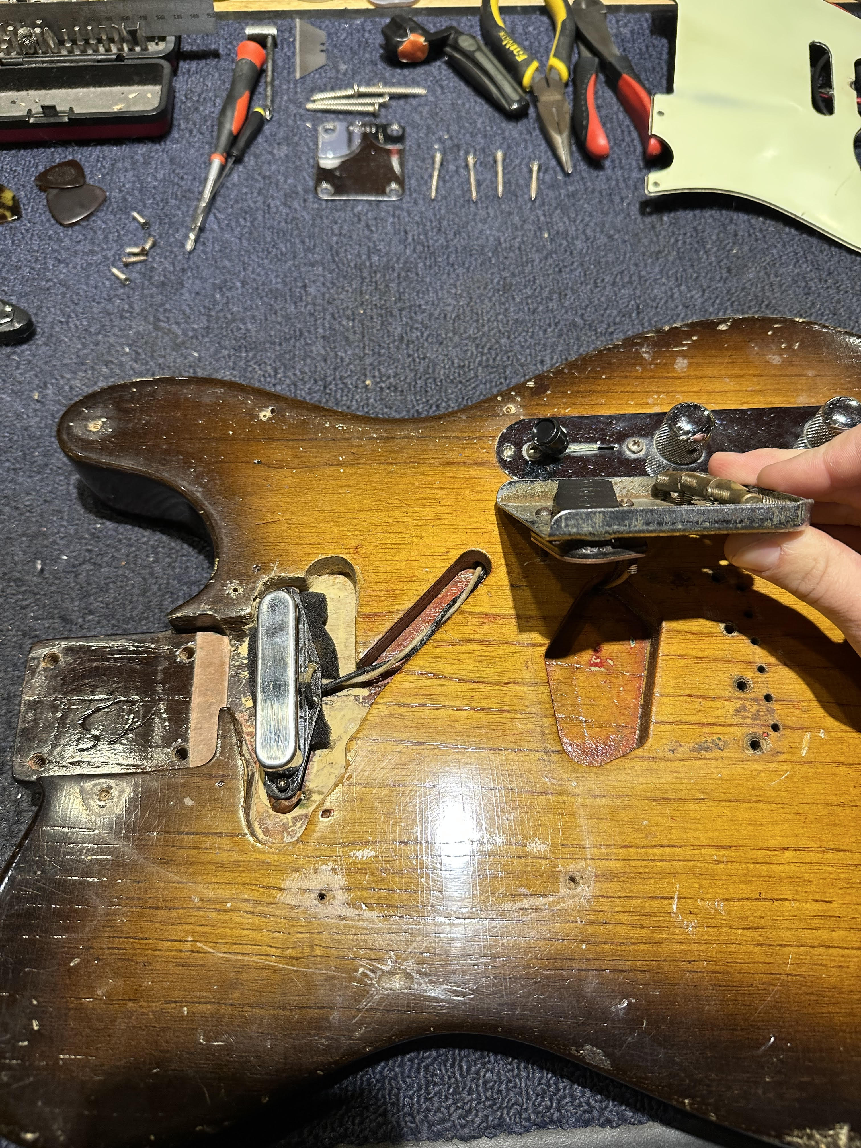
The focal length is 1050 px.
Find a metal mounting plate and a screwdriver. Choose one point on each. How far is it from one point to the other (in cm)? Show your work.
Metal mounting plate: at (643, 429), depth ≈ 42.8 cm
Screwdriver: at (231, 127), depth ≈ 55.6 cm
Offset across the image ≈ 26.3 cm
Depth offset = 55.6 - 42.8 = 12.8 cm
Distance = √(offset across the image² + depth offset²) = √(26.3² + 12.8²) = 29.2 cm
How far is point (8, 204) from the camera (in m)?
0.554
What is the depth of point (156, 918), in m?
0.360
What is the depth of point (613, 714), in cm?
40.2
